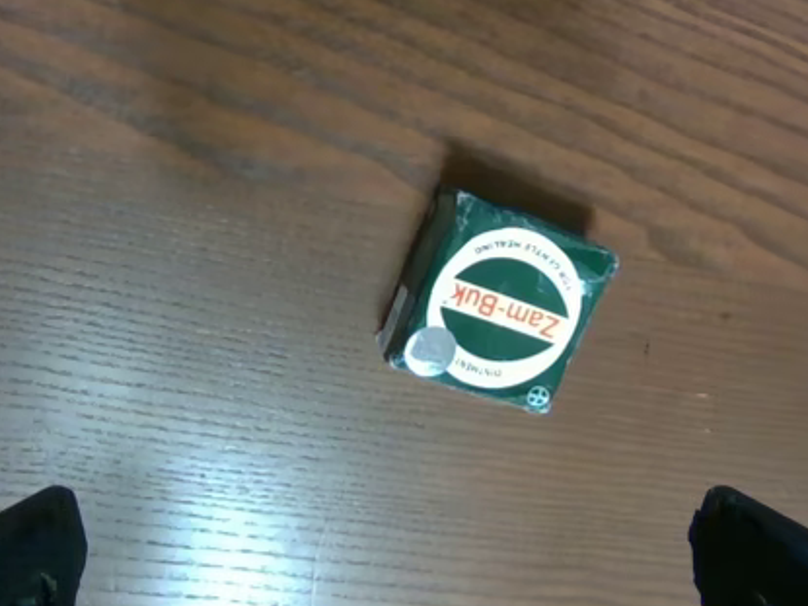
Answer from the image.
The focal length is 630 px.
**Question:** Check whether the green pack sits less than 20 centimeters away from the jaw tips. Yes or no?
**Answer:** Yes.

